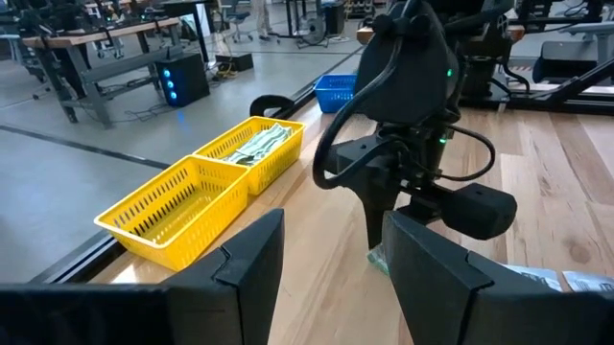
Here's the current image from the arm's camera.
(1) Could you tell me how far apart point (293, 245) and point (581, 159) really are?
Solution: 0.46 meters
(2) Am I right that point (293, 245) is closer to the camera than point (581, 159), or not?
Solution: yes
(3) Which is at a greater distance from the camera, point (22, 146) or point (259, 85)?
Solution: point (259, 85)
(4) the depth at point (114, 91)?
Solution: 3.20 meters
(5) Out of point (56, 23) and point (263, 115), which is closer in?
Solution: point (263, 115)
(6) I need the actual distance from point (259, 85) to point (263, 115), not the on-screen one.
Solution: 3.39 meters
